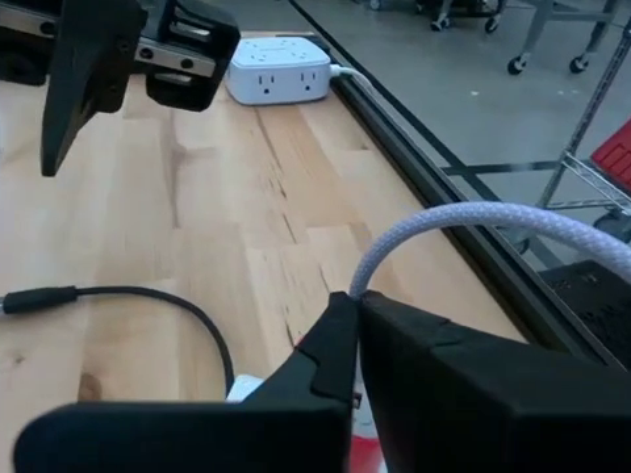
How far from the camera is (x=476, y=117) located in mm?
1966

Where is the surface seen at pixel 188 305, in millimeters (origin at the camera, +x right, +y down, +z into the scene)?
(-59, 32, 196)

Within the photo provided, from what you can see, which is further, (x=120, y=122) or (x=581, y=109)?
(x=581, y=109)

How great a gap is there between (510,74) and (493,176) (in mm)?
1118

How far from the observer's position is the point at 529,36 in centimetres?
266.7

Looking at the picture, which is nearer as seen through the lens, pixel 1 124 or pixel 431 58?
pixel 1 124

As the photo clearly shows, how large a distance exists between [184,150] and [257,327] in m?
0.15

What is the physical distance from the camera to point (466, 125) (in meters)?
1.91

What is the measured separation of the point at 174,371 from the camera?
17.4 cm

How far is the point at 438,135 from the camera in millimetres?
1818

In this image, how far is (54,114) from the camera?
0.15 metres

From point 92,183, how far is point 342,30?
2807mm

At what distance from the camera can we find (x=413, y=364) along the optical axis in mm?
67

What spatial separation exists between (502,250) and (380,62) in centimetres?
237.7

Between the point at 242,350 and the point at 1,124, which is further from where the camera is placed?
the point at 1,124

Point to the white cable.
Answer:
[504, 214]

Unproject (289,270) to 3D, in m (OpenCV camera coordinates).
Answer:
(-0.013, 0.017, 0.219)

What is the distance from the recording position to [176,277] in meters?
0.21
